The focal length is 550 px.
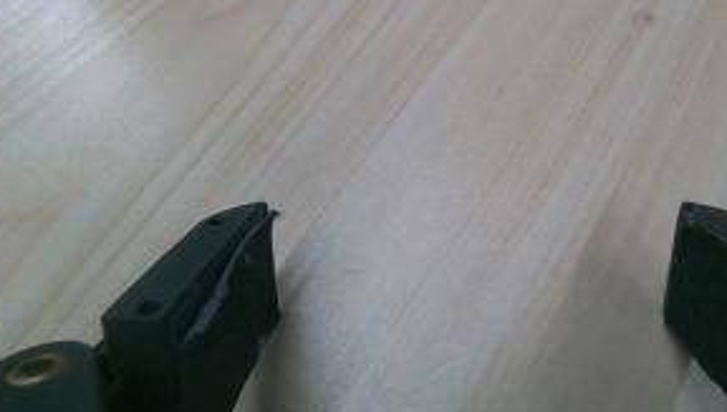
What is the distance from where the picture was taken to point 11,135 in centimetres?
13.5

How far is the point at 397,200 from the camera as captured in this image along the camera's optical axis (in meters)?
0.118

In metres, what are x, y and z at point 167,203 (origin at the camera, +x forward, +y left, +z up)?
(0.122, 0.042, 0.001)

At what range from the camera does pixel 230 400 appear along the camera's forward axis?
78 millimetres

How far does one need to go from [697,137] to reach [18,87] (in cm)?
16.3

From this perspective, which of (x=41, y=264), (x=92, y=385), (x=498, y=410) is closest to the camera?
(x=92, y=385)

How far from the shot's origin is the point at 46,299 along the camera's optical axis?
114 millimetres

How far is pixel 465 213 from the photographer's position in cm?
11.5

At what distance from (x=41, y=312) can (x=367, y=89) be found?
0.083 m

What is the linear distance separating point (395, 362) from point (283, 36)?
0.291 ft

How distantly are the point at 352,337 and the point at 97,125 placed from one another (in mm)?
80

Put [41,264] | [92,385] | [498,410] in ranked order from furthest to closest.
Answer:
[41,264] > [498,410] > [92,385]

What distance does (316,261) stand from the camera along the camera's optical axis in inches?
4.44

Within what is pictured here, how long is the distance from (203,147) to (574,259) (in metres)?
0.085

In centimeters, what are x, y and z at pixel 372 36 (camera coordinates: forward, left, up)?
(14.2, -0.3, 4.4)

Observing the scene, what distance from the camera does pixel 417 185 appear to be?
0.392 ft

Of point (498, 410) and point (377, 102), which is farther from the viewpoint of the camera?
point (377, 102)

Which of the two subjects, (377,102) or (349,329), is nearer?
(349,329)

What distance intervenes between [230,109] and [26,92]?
0.168ft

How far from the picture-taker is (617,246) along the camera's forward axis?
0.357 ft

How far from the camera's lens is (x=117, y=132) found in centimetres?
13.3

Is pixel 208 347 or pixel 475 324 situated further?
pixel 475 324

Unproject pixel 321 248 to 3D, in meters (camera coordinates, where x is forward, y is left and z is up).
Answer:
(0.114, 0.008, -0.009)
